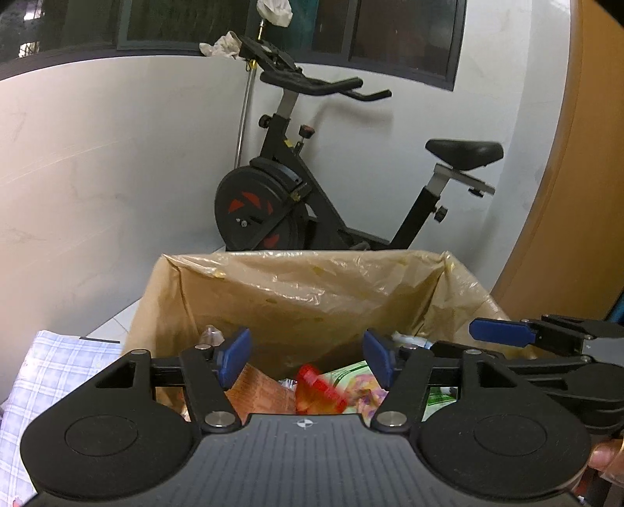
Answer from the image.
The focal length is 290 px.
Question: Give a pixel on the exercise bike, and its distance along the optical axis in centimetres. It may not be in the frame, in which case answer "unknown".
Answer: (289, 195), 99.5cm

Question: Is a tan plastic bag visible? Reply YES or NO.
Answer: YES

